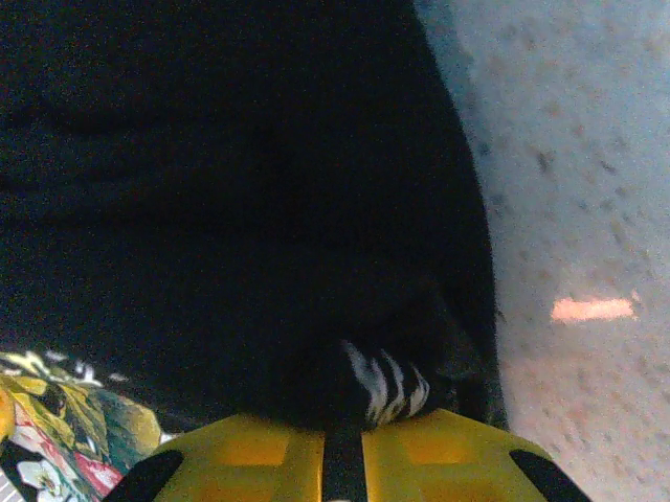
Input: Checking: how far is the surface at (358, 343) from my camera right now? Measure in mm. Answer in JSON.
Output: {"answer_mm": 73}
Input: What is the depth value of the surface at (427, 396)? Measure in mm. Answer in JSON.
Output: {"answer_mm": 77}
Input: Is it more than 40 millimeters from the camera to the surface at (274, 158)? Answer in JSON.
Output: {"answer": true}
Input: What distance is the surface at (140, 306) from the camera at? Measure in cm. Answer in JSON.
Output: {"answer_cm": 7.7}
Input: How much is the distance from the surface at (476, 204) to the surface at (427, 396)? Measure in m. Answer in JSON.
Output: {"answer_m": 0.037}
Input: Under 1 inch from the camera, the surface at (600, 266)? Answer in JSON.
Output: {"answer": false}
